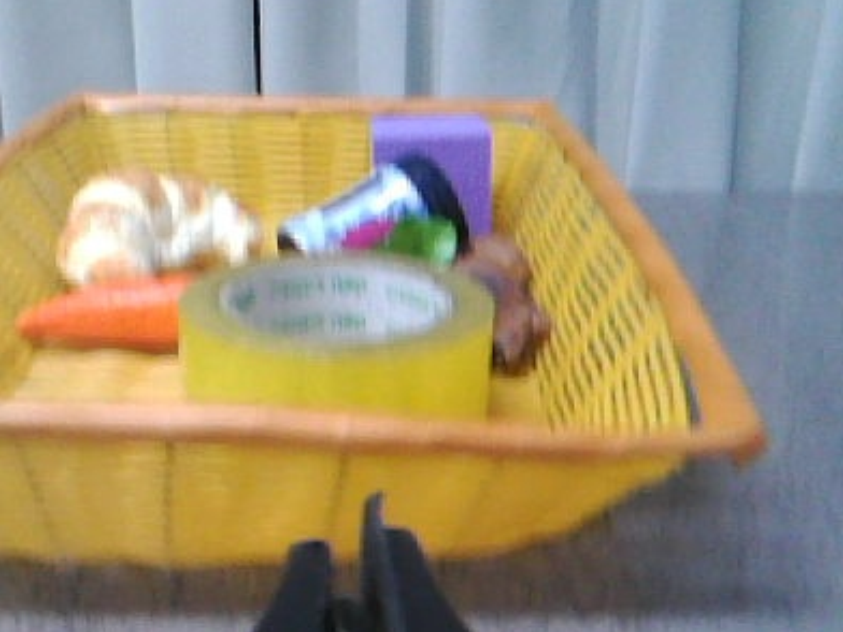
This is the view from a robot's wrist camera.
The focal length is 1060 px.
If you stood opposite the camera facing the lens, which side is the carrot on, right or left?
right
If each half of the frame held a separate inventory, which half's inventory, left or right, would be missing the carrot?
right
